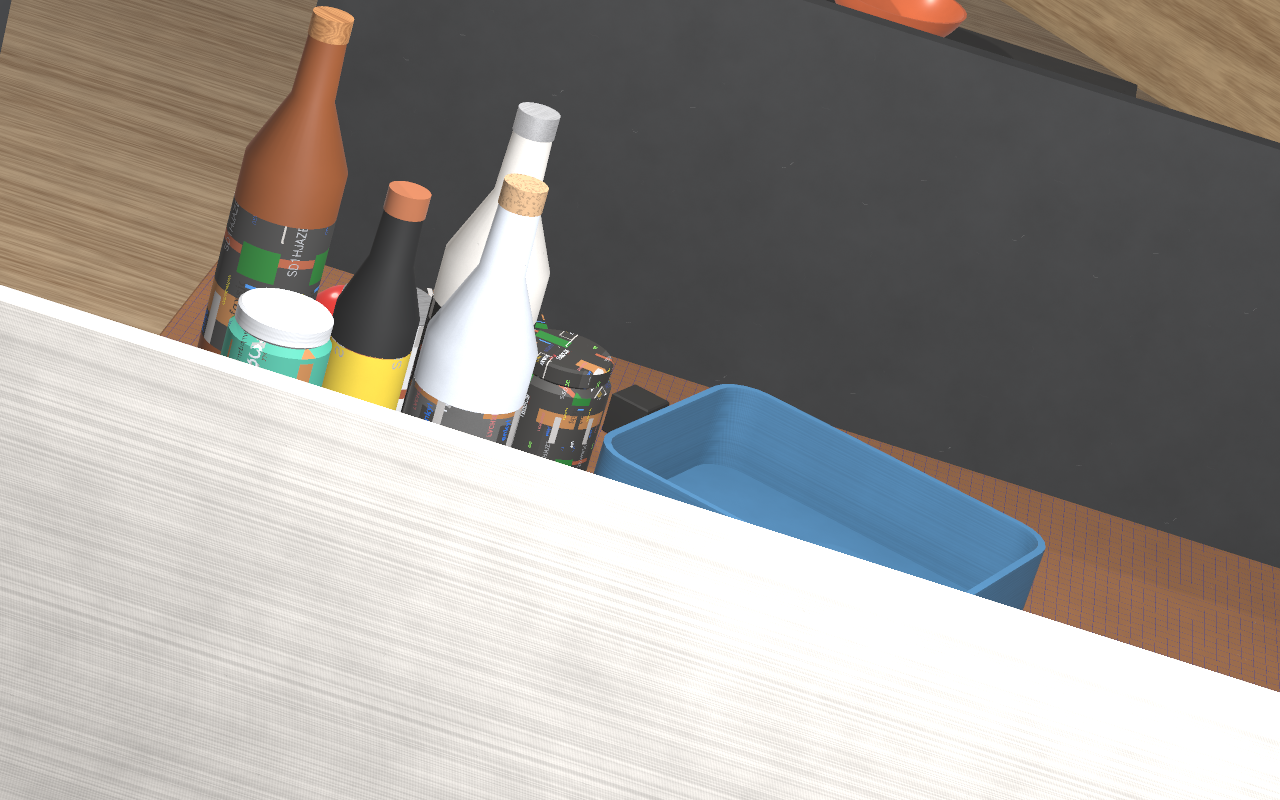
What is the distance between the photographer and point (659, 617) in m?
1.921

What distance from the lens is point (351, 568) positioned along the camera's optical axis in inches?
76.29

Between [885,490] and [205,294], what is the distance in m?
0.556

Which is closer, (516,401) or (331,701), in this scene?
(331,701)

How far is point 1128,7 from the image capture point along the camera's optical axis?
20.798ft

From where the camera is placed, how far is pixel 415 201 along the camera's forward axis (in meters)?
2.356

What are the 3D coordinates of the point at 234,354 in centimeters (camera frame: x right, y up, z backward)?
(-27.3, 3.1, -231.6)

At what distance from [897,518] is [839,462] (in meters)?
0.062

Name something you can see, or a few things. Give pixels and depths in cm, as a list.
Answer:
- bottle (287, 186): 245.1 cm

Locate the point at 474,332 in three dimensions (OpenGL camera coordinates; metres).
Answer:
(-0.109, 0.044, -2.251)

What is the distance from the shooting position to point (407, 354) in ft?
7.891

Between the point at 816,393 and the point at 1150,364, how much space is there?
288mm

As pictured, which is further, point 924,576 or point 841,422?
point 841,422

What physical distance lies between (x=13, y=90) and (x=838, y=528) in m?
2.468

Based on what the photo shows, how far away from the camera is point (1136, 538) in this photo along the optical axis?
2.760 metres

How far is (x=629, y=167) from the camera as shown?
292.8 centimetres

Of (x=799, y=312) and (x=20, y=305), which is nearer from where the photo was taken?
(x=20, y=305)

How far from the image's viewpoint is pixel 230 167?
4758 mm
